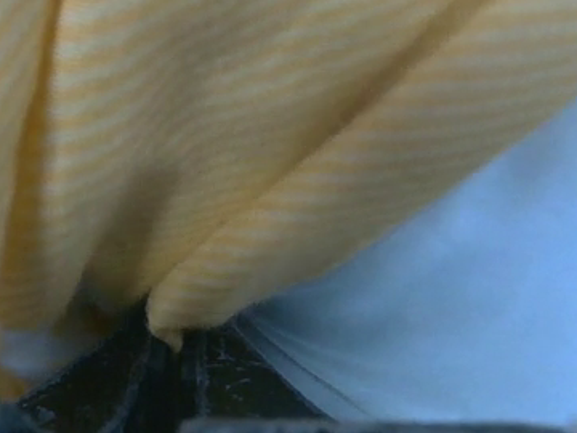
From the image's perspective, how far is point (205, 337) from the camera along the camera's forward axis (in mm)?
104

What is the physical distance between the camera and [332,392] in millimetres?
133

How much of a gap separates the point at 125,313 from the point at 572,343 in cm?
8.0

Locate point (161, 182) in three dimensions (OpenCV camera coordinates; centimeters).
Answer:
(-1.7, -0.4, 8.9)

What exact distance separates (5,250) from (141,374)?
2.4 cm

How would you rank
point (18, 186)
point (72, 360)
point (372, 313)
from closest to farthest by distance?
point (18, 186) → point (72, 360) → point (372, 313)

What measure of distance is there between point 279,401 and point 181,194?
30mm

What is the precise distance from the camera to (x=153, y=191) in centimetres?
9.0

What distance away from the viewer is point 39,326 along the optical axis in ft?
0.309

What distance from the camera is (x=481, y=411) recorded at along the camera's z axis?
0.137 metres

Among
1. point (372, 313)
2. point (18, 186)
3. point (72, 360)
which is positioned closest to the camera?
point (18, 186)

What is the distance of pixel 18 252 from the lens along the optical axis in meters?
0.083

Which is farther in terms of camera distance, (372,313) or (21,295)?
(372,313)

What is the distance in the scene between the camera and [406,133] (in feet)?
0.292

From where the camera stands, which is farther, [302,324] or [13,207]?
[302,324]

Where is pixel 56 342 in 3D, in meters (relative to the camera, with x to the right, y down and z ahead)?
(-0.034, 0.018, 0.099)

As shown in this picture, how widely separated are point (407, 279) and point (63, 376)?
5.9 cm

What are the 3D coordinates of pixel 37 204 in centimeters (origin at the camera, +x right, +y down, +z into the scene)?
(-3.0, -0.1, 7.9)

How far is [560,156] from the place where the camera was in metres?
0.107

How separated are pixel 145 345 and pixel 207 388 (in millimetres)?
19

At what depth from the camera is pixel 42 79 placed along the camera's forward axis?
7.1 cm

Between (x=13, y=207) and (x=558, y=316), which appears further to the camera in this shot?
(x=558, y=316)
